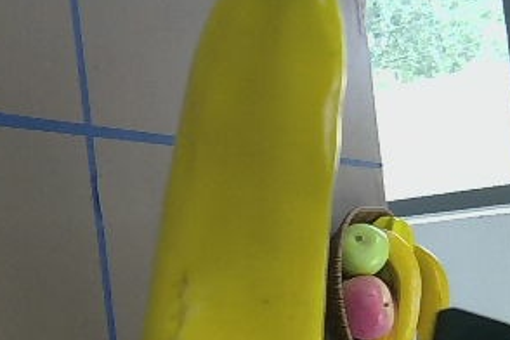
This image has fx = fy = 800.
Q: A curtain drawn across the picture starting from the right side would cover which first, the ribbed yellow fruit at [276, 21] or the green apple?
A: the green apple
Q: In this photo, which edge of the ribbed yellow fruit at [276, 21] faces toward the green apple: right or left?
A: right
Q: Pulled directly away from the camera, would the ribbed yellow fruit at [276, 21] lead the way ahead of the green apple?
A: no
